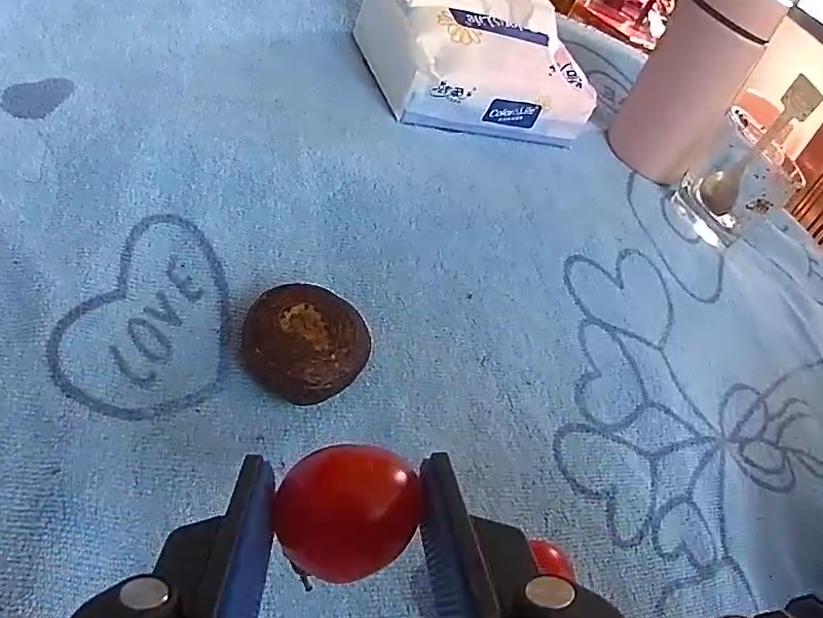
**Would a depth camera at this viewpoint give the dark brown round fruit at (x=306, y=338) a greater depth reading than the red cherry tomato at (x=346, y=524)?**
yes

**If a second camera were placed far out along the first camera's view direction, facing back at it, which object would it see as more distant, the red cherry tomato at (x=346, y=524) or the dark brown round fruit at (x=306, y=338)?**
the red cherry tomato

